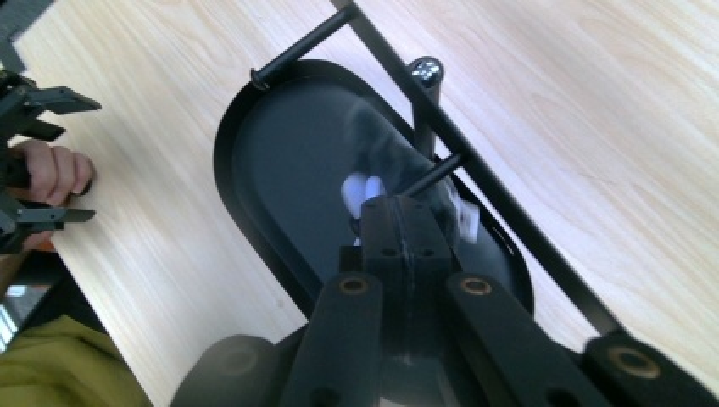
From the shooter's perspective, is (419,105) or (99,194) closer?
(419,105)

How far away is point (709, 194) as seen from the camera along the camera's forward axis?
0.862 ft

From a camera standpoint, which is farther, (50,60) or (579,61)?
(50,60)

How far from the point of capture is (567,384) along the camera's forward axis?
0.161ft

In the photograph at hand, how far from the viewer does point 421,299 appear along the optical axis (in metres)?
0.080

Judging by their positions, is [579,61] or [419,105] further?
[579,61]

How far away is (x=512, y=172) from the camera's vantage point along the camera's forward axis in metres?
0.288

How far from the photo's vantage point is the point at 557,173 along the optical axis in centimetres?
28.2

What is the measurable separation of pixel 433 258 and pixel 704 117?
1.017 ft

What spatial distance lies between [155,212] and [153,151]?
0.058m

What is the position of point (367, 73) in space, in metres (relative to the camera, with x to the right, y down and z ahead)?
(0.007, -0.112, 0.318)

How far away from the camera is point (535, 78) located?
292mm

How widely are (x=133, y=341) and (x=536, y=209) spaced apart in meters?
0.366

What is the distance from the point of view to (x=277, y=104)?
328 mm

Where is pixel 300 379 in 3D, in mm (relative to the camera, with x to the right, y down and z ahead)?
(-8, 24, 51)

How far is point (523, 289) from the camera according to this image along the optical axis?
0.887 ft

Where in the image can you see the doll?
[440, 199]

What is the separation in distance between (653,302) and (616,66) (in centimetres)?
17.8
